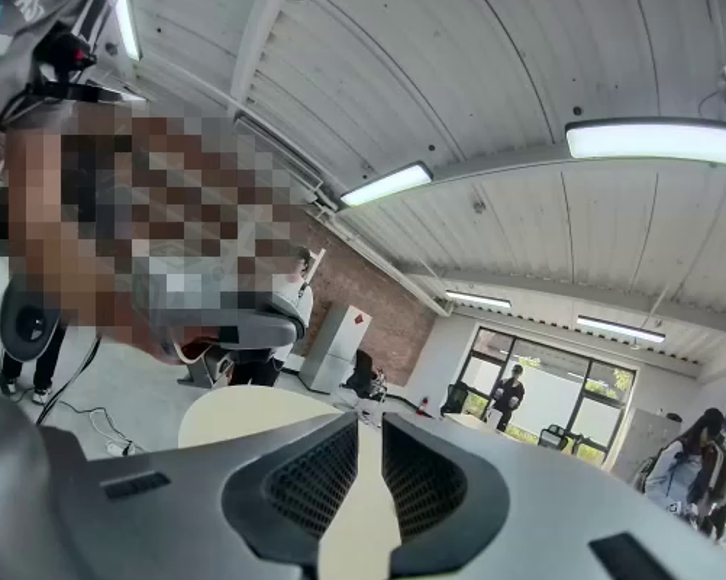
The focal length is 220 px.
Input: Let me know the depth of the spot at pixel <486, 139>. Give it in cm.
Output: ~141.5 centimetres
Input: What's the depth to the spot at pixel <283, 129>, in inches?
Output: ~86.3 inches
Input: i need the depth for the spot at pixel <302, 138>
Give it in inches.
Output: ~92.5 inches
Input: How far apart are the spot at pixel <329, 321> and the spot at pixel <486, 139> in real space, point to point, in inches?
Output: ~129.1 inches
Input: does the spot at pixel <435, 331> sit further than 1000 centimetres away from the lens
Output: No
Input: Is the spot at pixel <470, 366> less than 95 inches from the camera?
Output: No
